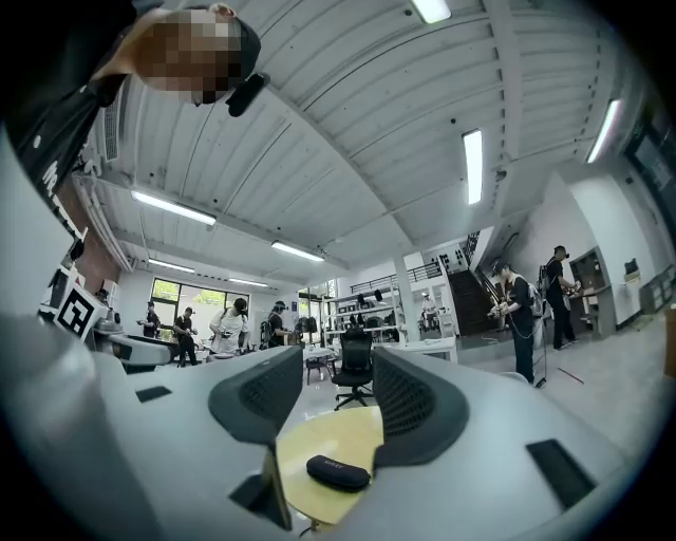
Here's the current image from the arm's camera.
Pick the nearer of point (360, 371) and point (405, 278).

I'd say point (360, 371).

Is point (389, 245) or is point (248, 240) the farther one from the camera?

point (389, 245)

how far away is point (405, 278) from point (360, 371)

Roughly 7.9 ft.

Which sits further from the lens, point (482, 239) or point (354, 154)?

I'd go with point (482, 239).

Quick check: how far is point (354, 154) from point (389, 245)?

Around 8.5 ft.

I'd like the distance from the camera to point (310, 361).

10.9 ft from the camera.

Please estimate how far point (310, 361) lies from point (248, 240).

That's roughly 10.0 ft.

